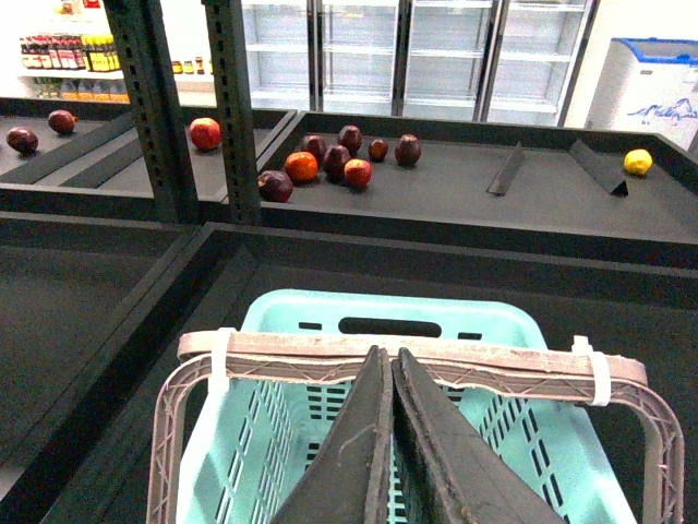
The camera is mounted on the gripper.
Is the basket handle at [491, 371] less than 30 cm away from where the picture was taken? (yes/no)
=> yes
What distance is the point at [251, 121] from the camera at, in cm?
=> 76.0 cm from the camera.
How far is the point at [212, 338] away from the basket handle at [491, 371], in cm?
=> 15.4 cm
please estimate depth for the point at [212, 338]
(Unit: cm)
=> About 24.4 cm.
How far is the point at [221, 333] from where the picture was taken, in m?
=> It's roughly 0.244 m from the lens.
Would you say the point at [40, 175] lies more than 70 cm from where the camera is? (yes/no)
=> yes
